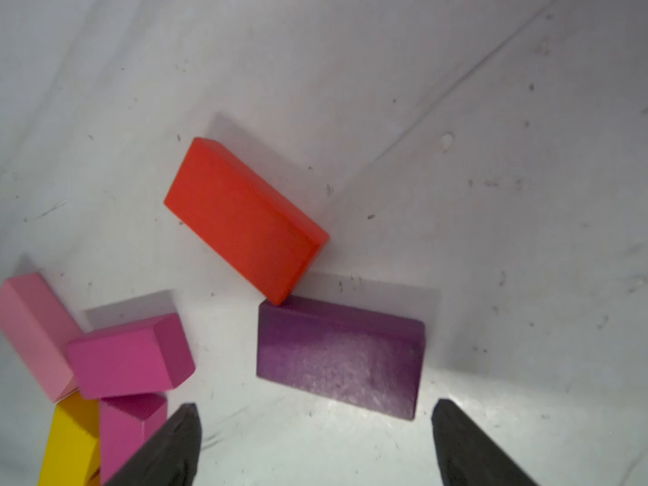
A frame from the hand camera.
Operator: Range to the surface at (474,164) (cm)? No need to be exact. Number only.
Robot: 10
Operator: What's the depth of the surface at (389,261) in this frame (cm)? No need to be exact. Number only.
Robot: 11
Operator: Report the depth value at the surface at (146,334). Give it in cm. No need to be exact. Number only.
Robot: 13
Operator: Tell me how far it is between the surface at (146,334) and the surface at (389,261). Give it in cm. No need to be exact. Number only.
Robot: 11
